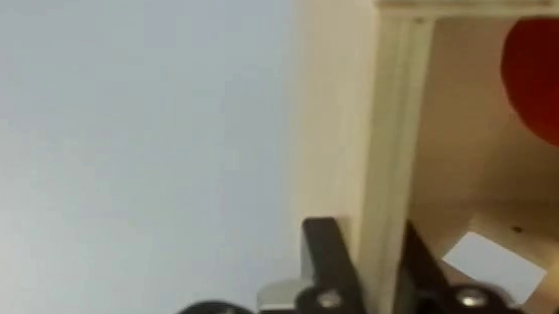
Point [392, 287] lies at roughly 13.8 cm from the camera.
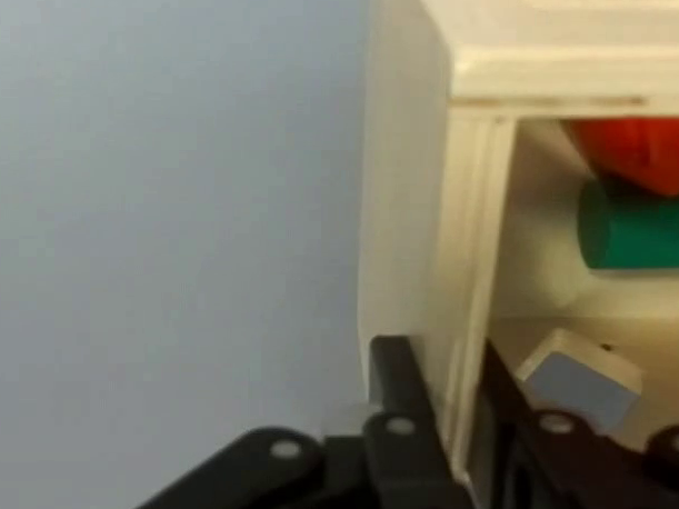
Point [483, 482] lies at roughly 14.3 cm from the camera.
